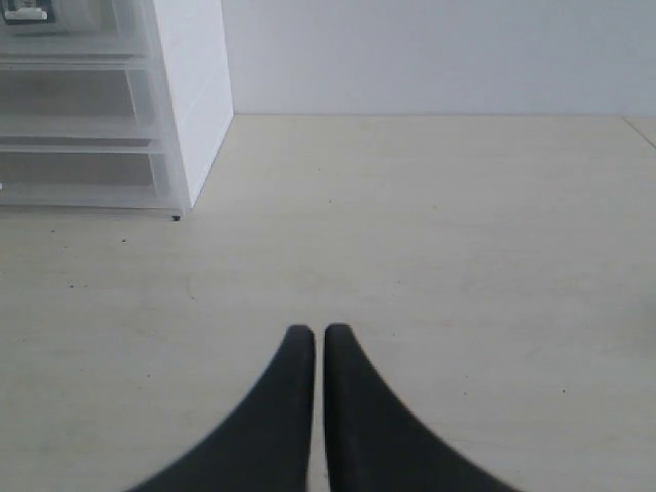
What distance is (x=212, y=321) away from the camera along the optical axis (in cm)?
37.0

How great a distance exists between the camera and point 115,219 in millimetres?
477

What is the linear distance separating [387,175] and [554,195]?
6.58 inches

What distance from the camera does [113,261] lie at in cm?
42.6

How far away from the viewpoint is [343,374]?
0.09 meters

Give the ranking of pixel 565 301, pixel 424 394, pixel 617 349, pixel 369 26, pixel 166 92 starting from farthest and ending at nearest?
1. pixel 369 26
2. pixel 166 92
3. pixel 565 301
4. pixel 617 349
5. pixel 424 394

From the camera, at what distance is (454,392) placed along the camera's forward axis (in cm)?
31.9

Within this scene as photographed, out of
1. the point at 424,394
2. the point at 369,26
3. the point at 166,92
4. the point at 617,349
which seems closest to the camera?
the point at 424,394

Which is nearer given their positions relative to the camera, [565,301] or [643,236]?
[565,301]

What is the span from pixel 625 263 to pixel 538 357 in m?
0.14

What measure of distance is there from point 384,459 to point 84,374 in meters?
0.32

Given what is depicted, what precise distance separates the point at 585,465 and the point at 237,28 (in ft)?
1.83

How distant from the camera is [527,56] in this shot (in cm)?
62.5

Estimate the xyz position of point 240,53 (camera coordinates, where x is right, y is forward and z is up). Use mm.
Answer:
(-107, 632, 214)

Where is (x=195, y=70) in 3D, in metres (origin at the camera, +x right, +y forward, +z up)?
(-0.127, 0.492, 0.151)

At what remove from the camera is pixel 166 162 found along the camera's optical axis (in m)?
0.45

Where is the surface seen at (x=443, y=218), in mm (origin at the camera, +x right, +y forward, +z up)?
(110, 477, 6)

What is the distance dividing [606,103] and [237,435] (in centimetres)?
71.8

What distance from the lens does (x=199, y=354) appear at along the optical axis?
0.34 m

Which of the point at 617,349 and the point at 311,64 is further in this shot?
the point at 311,64

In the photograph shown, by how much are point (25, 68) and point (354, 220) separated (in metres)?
0.30

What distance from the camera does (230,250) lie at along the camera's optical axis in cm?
43.9

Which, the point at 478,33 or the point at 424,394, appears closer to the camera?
the point at 424,394
